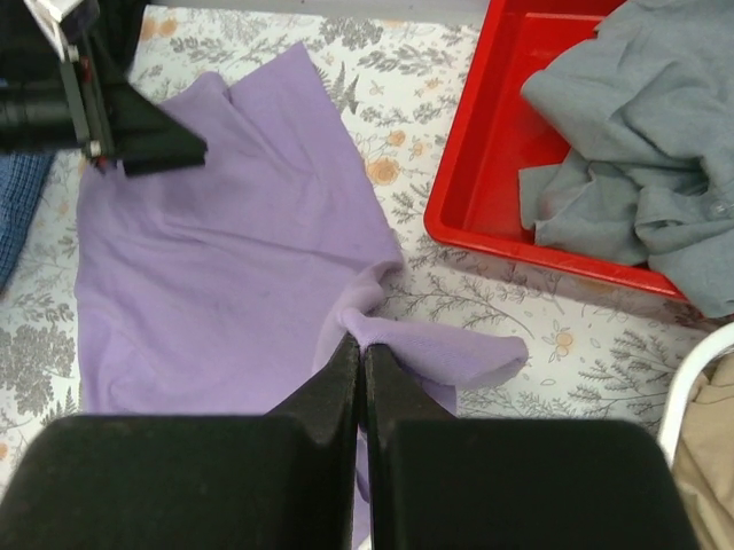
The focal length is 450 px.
- range to the surface at (482, 272) (inches): 16.2
- camera range to the surface at (496, 151) (inches): 16.9
- the surface at (166, 280) depth estimate (inches): 19.9
- the surface at (166, 280) → the surface at (266, 307) length (inches): 5.2
- more distant of the surface at (401, 220) / the surface at (554, 210): surface at (401, 220)
